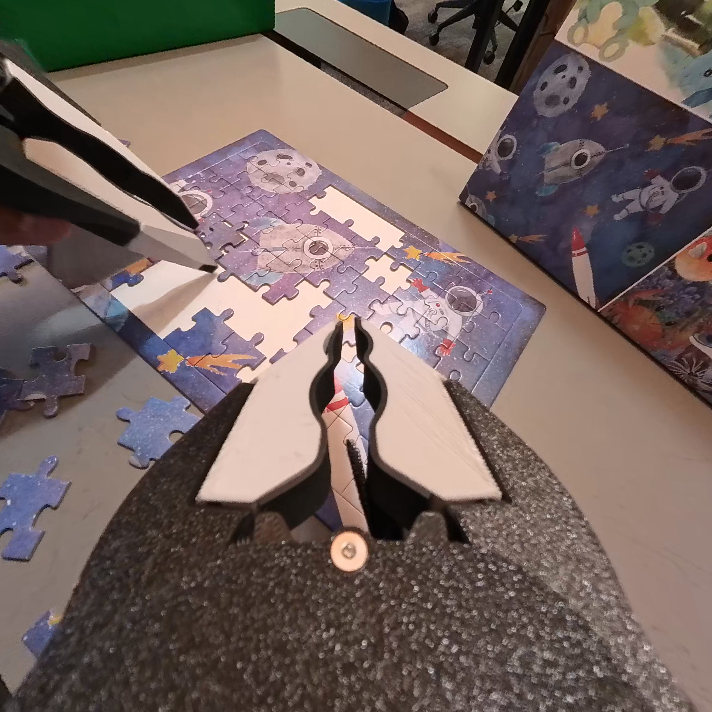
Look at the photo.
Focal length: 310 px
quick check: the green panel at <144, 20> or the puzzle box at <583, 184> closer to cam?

puzzle box

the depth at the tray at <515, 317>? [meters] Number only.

0.23

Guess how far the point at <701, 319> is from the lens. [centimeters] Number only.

20

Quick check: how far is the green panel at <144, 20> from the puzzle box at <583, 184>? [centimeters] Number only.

44

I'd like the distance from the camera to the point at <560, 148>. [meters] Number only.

0.22

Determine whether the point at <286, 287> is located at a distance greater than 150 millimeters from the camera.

yes

